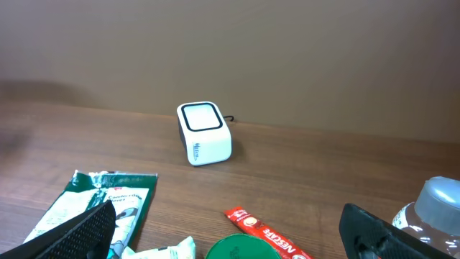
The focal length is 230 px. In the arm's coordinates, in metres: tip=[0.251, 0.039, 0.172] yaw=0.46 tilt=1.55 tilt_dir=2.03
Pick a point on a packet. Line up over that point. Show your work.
Packet: at (243, 219)
Spot straight below the gripper: below the picture
Error right in the picture: about 0.025 m
Error up in the picture: about 0.163 m
Picture right, in the arm's axes = (cos(yaw), sin(yaw)) = (cos(0.46), sin(0.46)) = (0.896, 0.444)
Picture up, in the arm's axes = (-sin(yaw), cos(yaw)) = (-0.444, 0.896)
Move = error right * picture right + error up * picture up = 0.025 * (0.896, 0.444) + 0.163 * (-0.444, 0.896) = (-0.050, 0.157) m
Goal = tip + move = (0.251, 0.039) + (-0.050, 0.157) = (0.201, 0.196) m
Length of the move = sqrt((-0.050)^2 + 0.157^2) = 0.165 m
Lined up before the move (within 0.02 m)? 0.165 >= 0.02, so no
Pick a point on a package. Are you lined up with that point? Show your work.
Package: at (126, 188)
Spot straight below the gripper: below the picture
Error right in the picture: about -0.159 m
Error up in the picture: about 0.224 m
Picture right, in the arm's axes = (cos(yaw), sin(yaw)) = (cos(0.46), sin(0.46)) = (0.896, 0.444)
Picture up, in the arm's axes = (-sin(yaw), cos(yaw)) = (-0.444, 0.896)
Move = error right * picture right + error up * picture up = -0.159 * (0.896, 0.444) + 0.224 * (-0.444, 0.896) = (-0.242, 0.130) m
Goal = tip + move = (0.251, 0.039) + (-0.242, 0.130) = (0.009, 0.169) m
Length of the move = sqrt((-0.242)^2 + 0.130^2) = 0.275 m
Lined up (within 0.02 m)? 0.275 >= 0.02, so no
